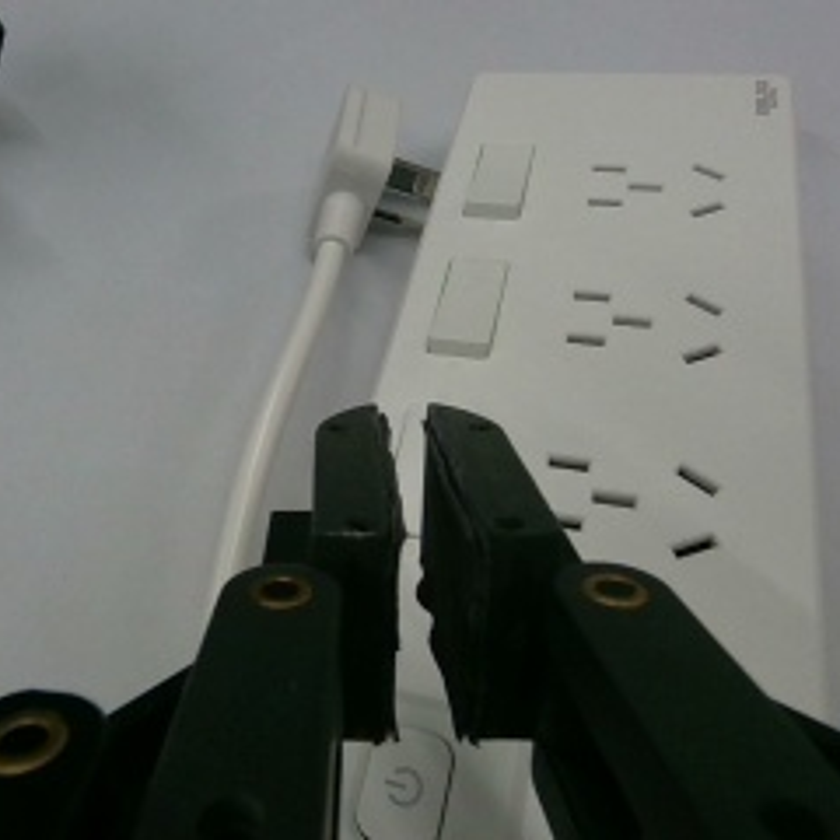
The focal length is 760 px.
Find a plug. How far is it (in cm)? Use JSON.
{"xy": [362, 148], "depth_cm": 20.0}
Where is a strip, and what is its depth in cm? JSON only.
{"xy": [645, 316], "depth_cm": 16.4}
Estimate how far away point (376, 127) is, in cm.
20.5
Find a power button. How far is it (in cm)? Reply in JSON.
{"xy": [404, 778], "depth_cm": 11.9}
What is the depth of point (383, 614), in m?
0.077
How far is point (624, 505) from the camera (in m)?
0.141
